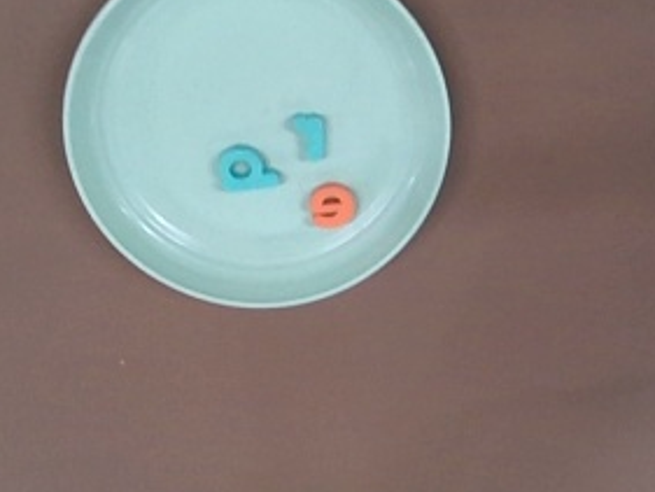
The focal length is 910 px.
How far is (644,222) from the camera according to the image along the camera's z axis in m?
0.53

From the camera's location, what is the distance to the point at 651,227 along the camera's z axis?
0.53 metres

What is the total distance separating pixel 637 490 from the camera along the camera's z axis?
0.61 meters

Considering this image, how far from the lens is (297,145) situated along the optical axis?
0.49m

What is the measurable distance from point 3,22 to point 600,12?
12.16 inches

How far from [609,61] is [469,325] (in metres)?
0.18

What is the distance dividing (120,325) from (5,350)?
0.07 meters

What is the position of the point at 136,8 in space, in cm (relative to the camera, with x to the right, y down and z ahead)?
(-9.4, -11.7, 45.1)

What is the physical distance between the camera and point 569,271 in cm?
53.8

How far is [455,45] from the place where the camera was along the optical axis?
1.567 ft

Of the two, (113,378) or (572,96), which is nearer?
(572,96)

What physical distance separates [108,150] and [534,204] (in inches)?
9.45

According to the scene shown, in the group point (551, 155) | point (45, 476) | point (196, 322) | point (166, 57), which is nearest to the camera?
point (166, 57)

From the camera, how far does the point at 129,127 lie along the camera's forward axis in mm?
484

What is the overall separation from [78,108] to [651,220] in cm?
32.9

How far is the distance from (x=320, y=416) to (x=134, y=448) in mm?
121

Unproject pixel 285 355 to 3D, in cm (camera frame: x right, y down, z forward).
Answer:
(-2.5, 6.7, 55.6)

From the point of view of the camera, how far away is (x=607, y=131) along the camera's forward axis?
1.645 ft

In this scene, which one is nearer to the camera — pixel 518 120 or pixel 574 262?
pixel 518 120

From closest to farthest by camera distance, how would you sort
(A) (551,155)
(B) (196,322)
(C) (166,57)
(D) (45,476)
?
(C) (166,57)
(A) (551,155)
(B) (196,322)
(D) (45,476)

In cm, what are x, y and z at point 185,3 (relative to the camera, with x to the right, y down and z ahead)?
(-7.1, -12.1, 45.7)

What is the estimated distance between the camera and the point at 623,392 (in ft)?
1.90

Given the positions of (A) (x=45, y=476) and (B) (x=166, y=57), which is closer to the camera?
(B) (x=166, y=57)
